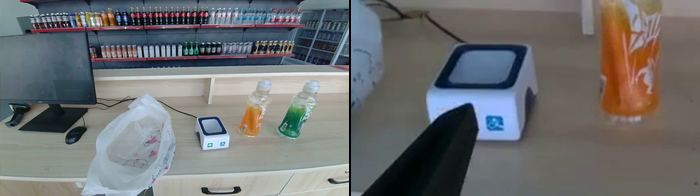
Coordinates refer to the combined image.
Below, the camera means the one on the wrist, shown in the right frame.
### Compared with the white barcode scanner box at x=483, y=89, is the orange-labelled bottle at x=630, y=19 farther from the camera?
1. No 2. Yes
1

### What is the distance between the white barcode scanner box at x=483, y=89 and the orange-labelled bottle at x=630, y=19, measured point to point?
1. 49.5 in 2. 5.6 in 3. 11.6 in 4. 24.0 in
2

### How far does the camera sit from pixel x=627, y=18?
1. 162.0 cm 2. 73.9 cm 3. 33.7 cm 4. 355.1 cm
3

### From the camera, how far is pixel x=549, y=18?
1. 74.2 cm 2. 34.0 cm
1

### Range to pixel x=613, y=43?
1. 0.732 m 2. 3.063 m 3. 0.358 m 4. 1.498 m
3

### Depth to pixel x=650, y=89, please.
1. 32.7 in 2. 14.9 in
2

